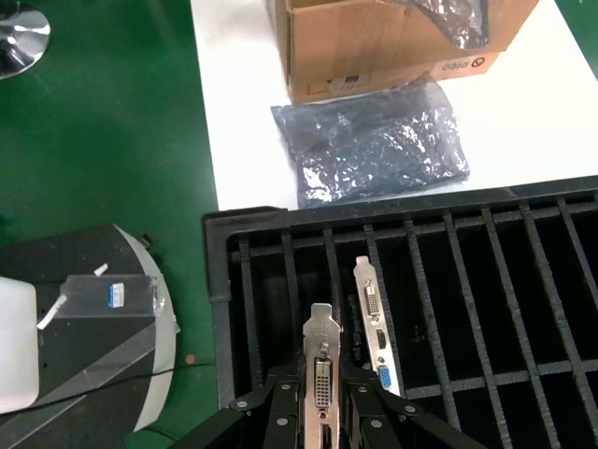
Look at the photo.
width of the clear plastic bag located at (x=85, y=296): 3.9 inches.
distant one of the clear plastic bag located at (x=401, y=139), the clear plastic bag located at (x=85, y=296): The clear plastic bag located at (x=85, y=296).
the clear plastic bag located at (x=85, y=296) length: 9.2 inches.
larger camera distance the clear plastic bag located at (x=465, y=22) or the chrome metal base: The chrome metal base.
